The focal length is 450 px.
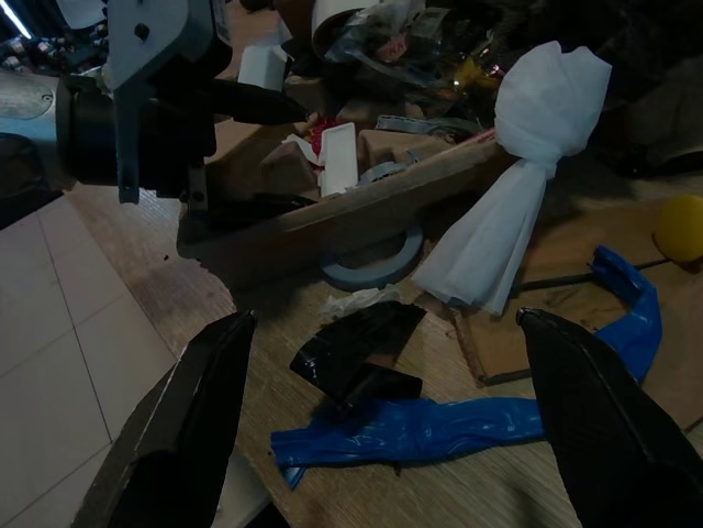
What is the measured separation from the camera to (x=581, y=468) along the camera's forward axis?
0.260 feet

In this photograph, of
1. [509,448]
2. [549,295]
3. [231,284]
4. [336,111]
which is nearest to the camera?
[509,448]

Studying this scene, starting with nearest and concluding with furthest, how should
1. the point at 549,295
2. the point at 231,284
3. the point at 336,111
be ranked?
1. the point at 549,295
2. the point at 231,284
3. the point at 336,111

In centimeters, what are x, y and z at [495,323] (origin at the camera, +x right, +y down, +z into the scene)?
(6.4, 2.9, 19.9)

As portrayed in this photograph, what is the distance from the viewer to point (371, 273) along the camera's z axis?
9.39 inches

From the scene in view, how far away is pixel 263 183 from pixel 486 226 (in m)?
0.17

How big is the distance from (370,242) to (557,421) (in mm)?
182

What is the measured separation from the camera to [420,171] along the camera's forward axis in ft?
0.77

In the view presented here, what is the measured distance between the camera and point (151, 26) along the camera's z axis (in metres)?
0.17

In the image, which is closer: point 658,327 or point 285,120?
point 658,327

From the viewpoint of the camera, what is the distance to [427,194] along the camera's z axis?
24.6cm

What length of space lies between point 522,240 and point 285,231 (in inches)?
4.65

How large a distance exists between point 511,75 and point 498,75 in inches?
2.67

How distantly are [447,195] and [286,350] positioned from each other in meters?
0.12

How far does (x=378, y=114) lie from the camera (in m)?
0.33

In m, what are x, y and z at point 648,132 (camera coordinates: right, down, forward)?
(0.162, -0.069, 0.242)

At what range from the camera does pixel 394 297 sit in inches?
8.60

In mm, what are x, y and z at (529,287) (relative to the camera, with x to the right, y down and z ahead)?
(84, 13, 210)

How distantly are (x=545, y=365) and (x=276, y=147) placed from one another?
0.27m

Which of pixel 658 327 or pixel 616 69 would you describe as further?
pixel 616 69

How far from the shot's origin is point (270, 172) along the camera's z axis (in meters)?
0.31

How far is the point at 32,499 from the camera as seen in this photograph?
107.2 centimetres

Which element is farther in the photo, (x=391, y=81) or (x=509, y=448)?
(x=391, y=81)
